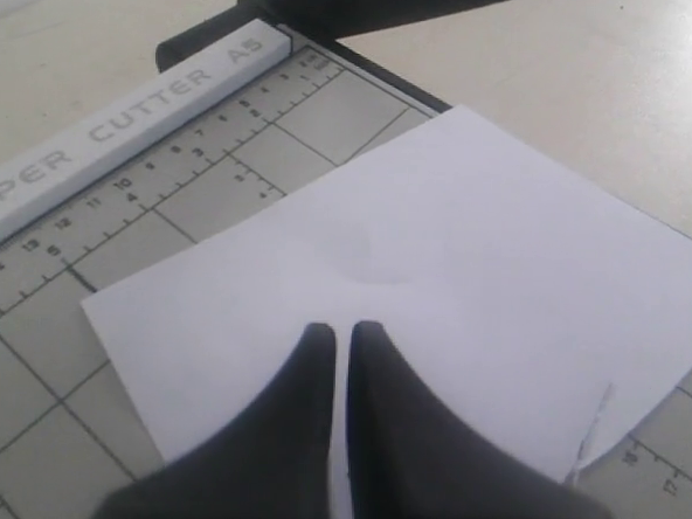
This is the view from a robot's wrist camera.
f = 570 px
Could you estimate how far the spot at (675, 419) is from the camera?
about 14.2 cm
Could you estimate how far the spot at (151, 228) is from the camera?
about 16.7 cm
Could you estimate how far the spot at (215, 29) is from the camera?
about 21.9 cm
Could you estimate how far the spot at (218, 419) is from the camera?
about 13.7 cm
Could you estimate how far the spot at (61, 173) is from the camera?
about 16.7 cm
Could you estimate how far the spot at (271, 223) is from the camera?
about 17.0 cm
